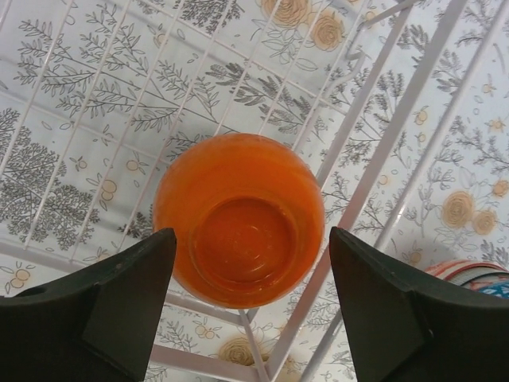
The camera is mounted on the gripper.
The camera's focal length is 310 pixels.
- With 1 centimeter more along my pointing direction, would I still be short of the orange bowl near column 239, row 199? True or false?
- true
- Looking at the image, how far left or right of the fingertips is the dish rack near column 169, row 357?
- Centering the tool tip on the dish rack near column 169, row 357 calls for a sideways translation of 4.5 centimeters left.
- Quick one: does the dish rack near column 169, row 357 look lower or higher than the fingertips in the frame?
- In the frame, the dish rack near column 169, row 357 appears lower than the fingertips.
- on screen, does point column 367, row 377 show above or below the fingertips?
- In the frame, point column 367, row 377 is below the fingertips.
